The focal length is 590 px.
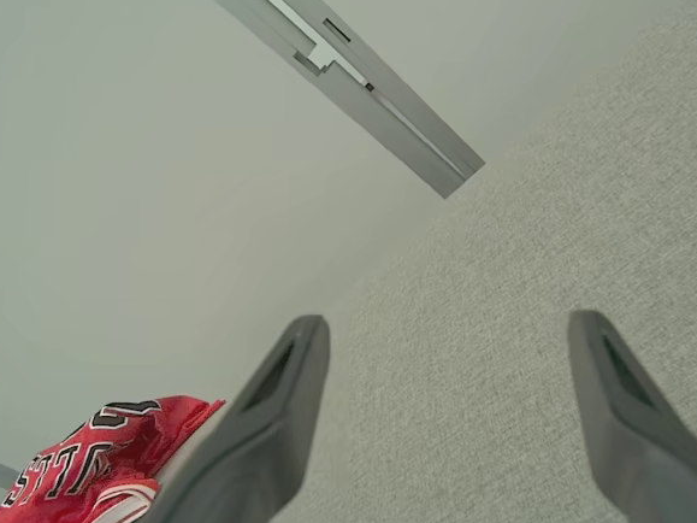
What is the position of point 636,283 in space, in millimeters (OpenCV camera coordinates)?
(120, 9, 237)

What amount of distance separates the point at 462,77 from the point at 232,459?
0.70 m

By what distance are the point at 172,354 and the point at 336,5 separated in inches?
23.56

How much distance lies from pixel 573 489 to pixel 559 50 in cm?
60.1

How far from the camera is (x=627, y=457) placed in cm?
7.7

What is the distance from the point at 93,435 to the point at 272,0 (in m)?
0.50

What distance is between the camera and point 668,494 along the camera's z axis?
0.07 m

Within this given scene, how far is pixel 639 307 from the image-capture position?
22.8cm

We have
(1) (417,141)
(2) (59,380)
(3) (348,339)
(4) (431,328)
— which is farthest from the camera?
(2) (59,380)

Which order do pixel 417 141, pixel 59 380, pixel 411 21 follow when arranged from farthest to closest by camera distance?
pixel 59 380 > pixel 417 141 > pixel 411 21

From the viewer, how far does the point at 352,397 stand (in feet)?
1.22

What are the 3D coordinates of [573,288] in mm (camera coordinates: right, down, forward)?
(104, 13, 266)

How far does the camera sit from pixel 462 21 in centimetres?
67.7

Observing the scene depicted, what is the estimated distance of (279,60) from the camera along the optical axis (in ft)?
2.38

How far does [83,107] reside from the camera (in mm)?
773

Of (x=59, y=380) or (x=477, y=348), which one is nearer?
(x=477, y=348)

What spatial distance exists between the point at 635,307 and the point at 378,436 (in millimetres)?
157

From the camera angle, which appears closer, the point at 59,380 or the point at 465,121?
the point at 465,121

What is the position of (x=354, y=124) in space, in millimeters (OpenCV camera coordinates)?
(8, -171, 757)

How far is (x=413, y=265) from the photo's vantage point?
0.43 metres

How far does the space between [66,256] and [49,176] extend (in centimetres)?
12.4

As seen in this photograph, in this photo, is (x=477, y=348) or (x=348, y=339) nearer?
(x=477, y=348)

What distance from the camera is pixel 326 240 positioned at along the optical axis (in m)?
0.85
